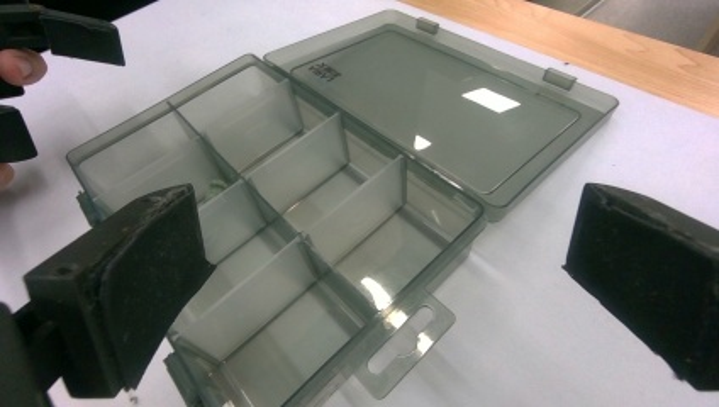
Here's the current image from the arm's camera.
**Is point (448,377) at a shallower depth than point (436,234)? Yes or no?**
Yes

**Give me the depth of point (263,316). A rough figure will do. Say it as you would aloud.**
Seventeen centimetres

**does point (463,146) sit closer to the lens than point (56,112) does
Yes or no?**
Yes

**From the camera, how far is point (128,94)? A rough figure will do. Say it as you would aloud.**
Thirty-two centimetres

